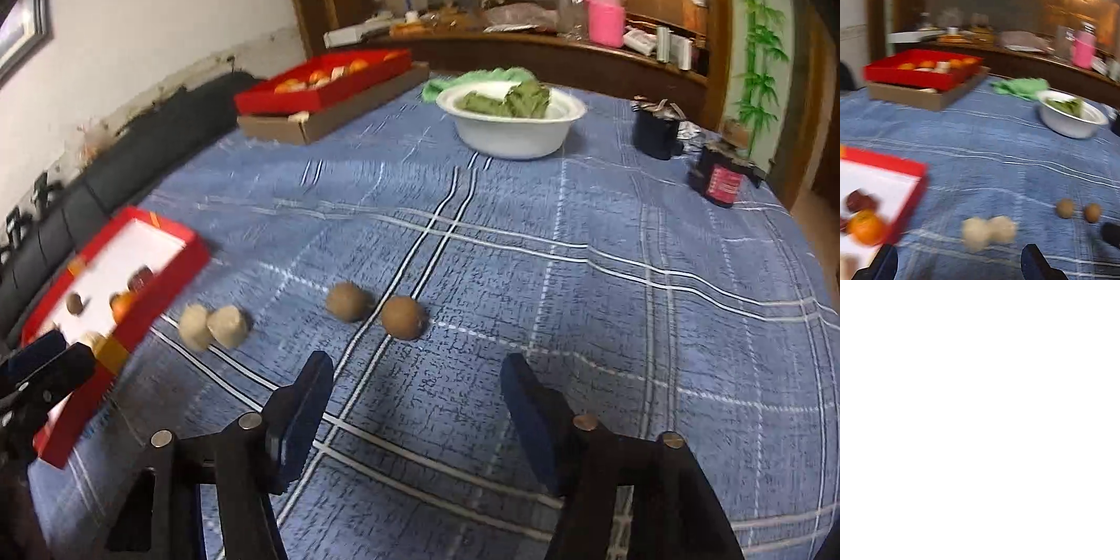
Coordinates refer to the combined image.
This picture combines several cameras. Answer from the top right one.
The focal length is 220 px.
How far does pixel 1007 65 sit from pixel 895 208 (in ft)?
2.552

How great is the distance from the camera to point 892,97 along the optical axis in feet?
1.497

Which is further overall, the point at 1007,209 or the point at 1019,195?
the point at 1019,195

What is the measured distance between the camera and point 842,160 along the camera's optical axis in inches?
10.05

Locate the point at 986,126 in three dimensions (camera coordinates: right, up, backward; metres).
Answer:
(0.011, 0.024, -0.391)

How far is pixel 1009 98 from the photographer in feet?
1.774

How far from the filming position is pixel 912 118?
39.7cm

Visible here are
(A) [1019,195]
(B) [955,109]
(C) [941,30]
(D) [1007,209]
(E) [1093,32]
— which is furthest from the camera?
(C) [941,30]

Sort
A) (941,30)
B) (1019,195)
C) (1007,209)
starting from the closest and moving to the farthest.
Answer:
(1007,209) → (1019,195) → (941,30)

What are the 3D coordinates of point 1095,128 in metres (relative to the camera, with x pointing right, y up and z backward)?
(0.224, 0.034, -0.386)

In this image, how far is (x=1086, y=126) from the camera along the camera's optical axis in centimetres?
37.1

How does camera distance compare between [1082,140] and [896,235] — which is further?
[1082,140]

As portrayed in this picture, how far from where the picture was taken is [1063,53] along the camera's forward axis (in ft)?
2.659

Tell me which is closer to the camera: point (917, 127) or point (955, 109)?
point (917, 127)

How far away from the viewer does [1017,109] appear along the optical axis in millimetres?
484

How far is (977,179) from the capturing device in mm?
262

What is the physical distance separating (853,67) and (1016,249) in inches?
64.55

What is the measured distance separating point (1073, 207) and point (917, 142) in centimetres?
23.5

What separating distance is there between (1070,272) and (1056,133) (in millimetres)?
285

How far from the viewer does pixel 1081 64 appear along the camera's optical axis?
766 mm

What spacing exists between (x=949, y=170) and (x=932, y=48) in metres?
0.871

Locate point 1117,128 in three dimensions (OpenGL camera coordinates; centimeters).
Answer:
(34.0, 4.9, -46.9)

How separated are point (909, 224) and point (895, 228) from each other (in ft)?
0.090
